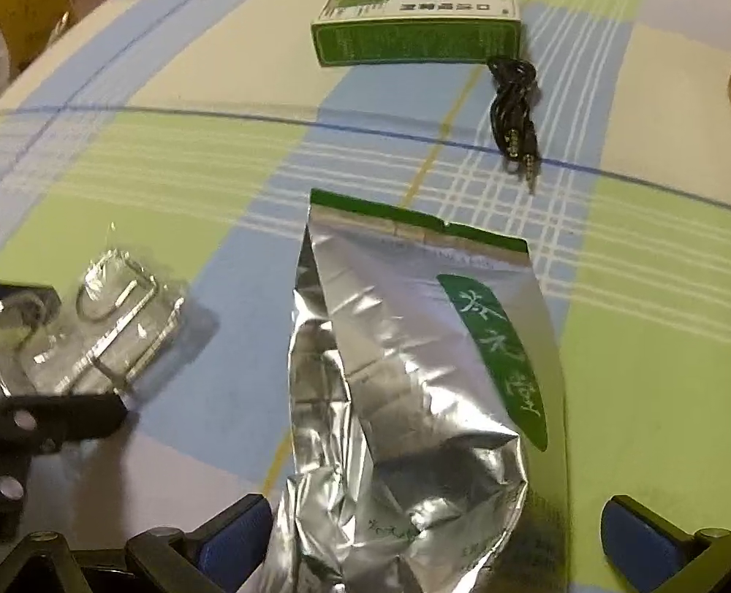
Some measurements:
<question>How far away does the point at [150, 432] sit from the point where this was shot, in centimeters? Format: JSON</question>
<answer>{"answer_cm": 17.9}</answer>
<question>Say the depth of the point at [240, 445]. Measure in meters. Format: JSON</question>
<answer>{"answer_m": 0.171}</answer>
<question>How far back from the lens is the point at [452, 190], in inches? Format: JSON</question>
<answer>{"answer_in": 8.9}</answer>
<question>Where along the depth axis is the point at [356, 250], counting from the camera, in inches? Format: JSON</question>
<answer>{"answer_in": 5.4}</answer>
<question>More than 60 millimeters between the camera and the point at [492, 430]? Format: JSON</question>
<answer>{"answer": true}</answer>
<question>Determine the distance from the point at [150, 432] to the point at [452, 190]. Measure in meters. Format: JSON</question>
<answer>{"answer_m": 0.151}</answer>
